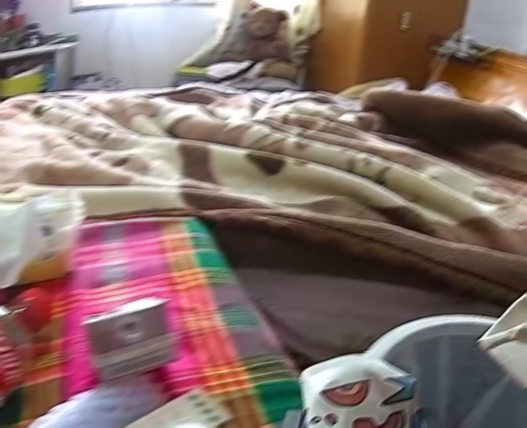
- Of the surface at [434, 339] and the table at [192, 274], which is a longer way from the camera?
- The table at [192, 274].
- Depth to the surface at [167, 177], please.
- Roughly 78.9 cm.
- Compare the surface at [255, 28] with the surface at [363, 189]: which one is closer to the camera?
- The surface at [363, 189].
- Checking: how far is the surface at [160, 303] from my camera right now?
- Roughly 24.6 cm.
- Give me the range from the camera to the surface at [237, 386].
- Roughly 26.9 cm.
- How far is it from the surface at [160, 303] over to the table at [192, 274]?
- Roughly 14.6 cm.
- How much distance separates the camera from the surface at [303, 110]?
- Roughly 121.0 cm.
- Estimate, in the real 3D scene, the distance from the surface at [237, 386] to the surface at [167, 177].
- Roughly 57.1 cm.
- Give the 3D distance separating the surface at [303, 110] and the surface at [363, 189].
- Roughly 55.4 cm.
